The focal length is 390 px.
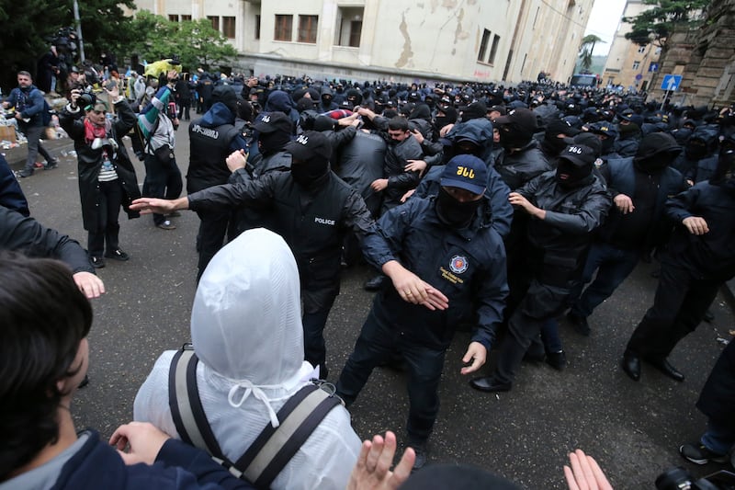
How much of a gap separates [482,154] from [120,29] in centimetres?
1954

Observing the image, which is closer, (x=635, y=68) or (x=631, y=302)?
(x=631, y=302)

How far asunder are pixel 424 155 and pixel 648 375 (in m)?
3.55

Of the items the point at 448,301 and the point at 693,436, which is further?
the point at 693,436

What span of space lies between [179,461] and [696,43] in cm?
3308

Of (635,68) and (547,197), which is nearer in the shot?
(547,197)

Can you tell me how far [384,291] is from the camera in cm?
256

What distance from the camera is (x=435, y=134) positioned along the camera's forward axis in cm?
661

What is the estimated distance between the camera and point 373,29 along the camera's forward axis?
24.6 meters

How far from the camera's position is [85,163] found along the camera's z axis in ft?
14.1

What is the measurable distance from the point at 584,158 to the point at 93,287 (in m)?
3.35

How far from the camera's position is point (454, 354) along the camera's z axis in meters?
3.89

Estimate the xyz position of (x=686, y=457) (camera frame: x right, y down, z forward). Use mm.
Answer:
(2395, 1592, 2961)

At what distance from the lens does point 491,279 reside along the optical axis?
7.91 feet

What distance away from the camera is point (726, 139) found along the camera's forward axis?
514 centimetres

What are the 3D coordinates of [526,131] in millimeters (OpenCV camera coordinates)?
(1487, -1062, 3682)

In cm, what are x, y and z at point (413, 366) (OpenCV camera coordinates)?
(29, 76, 249)

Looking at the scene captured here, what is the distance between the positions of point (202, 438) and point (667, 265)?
3.98 metres

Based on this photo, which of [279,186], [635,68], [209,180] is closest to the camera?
[279,186]

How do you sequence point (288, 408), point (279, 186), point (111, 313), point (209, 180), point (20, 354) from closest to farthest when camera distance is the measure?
1. point (20, 354)
2. point (288, 408)
3. point (279, 186)
4. point (111, 313)
5. point (209, 180)

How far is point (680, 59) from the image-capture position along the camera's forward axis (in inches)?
1164

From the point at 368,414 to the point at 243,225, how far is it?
1859mm

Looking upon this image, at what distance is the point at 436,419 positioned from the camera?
309cm
